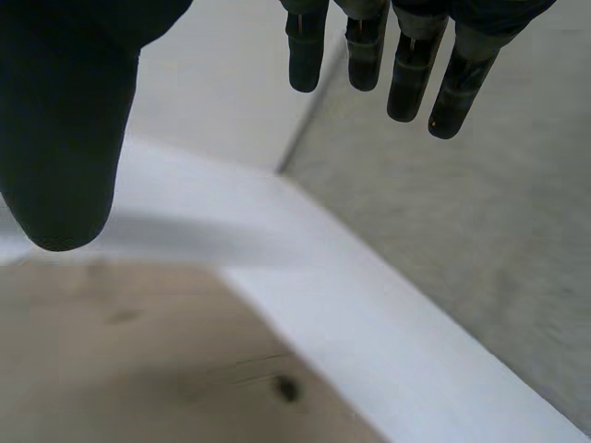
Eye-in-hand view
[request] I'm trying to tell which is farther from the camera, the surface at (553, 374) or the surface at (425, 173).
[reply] surface at (425, 173)
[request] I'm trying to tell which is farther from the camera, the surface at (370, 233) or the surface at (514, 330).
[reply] surface at (370, 233)
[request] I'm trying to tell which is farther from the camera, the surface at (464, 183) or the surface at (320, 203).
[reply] surface at (320, 203)
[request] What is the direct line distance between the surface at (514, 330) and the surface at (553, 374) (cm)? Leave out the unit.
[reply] 7.4
